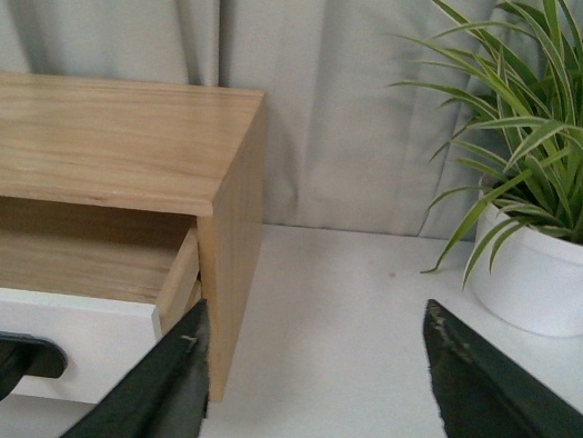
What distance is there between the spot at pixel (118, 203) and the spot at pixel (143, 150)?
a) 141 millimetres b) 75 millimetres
b
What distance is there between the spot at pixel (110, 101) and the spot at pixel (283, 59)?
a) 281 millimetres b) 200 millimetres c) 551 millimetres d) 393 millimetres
b
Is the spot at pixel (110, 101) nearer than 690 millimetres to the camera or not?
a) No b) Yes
b
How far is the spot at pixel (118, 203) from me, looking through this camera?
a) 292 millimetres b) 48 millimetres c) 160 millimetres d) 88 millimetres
a
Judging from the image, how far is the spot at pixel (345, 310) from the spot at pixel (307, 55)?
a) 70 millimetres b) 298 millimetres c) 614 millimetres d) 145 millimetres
b
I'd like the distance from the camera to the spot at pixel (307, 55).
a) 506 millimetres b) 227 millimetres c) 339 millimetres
a
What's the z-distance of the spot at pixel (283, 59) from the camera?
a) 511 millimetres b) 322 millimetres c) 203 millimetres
a
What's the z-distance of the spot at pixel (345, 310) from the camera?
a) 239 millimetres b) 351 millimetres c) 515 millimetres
c
